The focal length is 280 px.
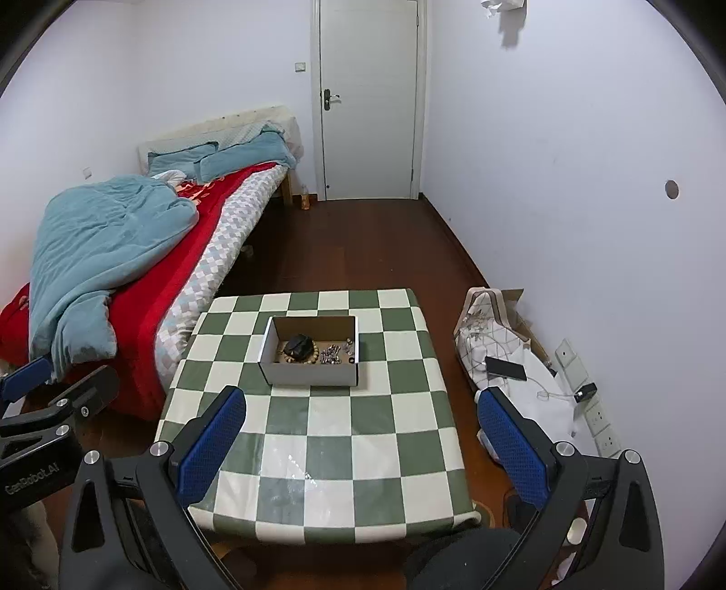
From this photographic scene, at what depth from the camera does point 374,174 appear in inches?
91.88

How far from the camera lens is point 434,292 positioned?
4.820 feet

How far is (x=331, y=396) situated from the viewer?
0.51m

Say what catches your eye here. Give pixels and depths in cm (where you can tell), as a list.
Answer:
- phone [506,369]: 82.6 cm
- power strip [598,417]
- wooden bead bracelet [290,359]
- green-and-cream checked table [363,454]: 42.0 cm
- white cardboard box [313,374]: 49.6 cm
- white bag [490,349]: 89.9 cm

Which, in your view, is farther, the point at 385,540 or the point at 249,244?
the point at 249,244

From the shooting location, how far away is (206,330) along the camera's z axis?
62.4cm

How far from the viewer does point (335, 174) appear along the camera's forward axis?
7.554ft

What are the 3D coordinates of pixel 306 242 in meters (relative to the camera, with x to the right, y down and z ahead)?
(-0.373, -0.449, 1.861)

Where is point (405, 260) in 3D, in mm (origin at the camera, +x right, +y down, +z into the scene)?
(274, -295, 1697)

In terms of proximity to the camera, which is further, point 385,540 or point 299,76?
point 299,76

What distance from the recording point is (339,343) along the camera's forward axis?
0.60 meters

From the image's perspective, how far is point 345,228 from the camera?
2021 millimetres

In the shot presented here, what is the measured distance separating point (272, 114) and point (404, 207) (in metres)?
1.43

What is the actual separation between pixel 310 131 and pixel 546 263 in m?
2.09

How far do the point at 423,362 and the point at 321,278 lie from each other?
3.558ft

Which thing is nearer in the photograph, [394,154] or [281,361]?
[281,361]

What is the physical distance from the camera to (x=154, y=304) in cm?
61.9

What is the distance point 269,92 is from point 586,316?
255.6 centimetres
